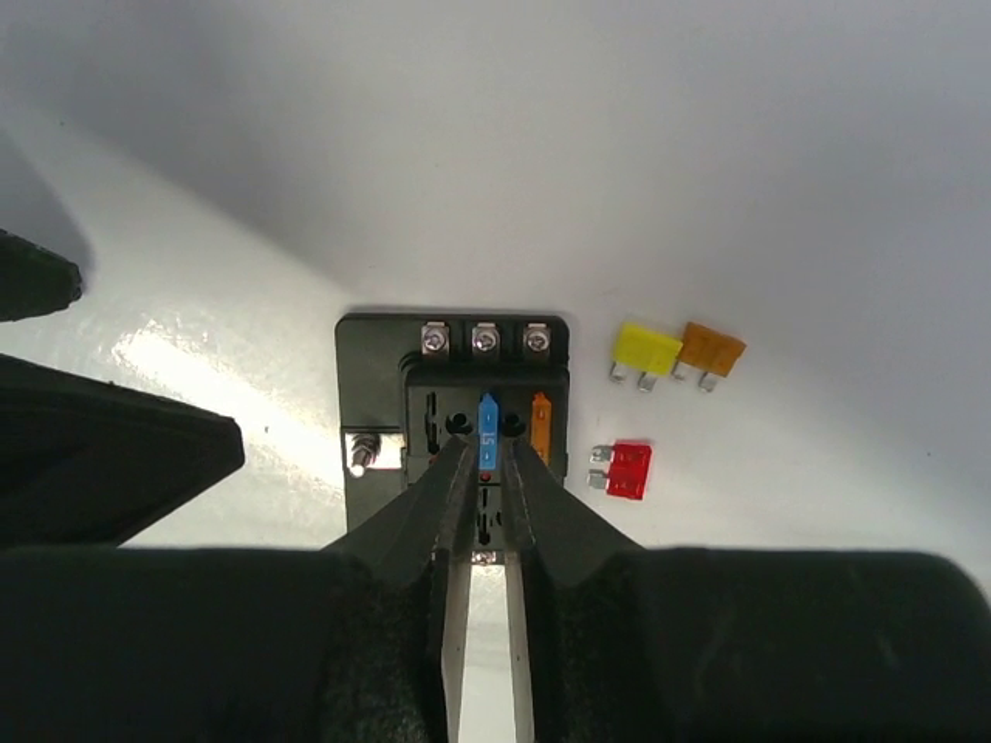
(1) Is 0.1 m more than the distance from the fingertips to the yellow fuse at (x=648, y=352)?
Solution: Yes
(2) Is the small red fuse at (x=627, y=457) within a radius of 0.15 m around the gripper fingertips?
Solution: Yes
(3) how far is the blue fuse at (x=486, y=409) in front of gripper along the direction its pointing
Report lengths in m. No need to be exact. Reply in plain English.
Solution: The gripper's remaining advance to be level with the blue fuse at (x=486, y=409) is 0.02 m.
